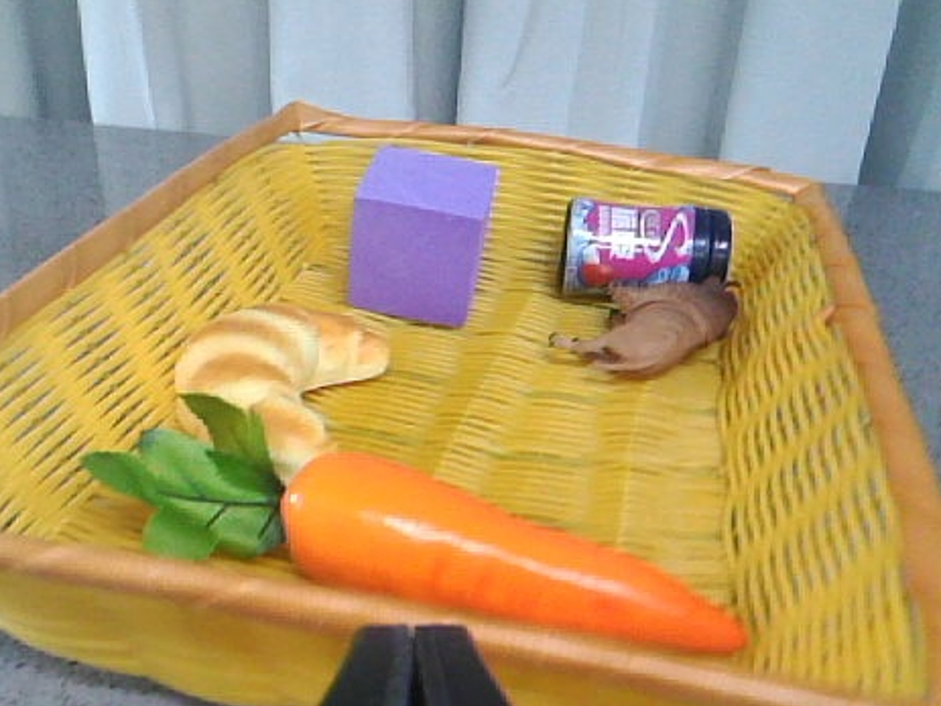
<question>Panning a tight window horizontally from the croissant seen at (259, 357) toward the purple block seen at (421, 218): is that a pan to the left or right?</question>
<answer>Right.</answer>
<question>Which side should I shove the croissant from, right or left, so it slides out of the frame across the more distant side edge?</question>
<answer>Left.</answer>
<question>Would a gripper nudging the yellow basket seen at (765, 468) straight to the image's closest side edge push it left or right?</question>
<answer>Right.</answer>
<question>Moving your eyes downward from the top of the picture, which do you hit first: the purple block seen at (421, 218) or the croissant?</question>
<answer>The purple block.</answer>
